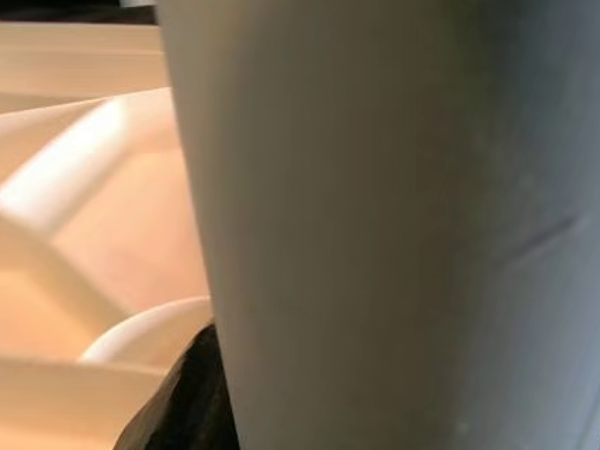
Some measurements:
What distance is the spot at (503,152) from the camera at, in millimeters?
Close to 44 mm.
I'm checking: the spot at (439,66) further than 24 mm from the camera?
yes
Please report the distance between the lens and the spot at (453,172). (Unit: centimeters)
About 4 cm from the camera.
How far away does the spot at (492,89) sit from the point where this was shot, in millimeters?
It's about 42 mm away.
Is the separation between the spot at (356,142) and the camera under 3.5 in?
yes
